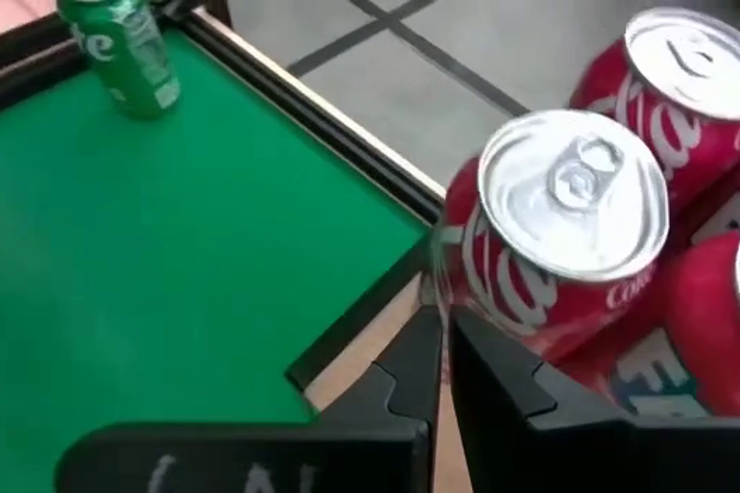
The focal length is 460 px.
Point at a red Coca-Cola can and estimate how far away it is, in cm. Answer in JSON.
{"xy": [682, 79], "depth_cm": 15.2}
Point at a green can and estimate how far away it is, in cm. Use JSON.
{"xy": [112, 23], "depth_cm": 36.2}
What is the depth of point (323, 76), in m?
1.664
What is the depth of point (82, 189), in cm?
40.6
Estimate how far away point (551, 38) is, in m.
1.928
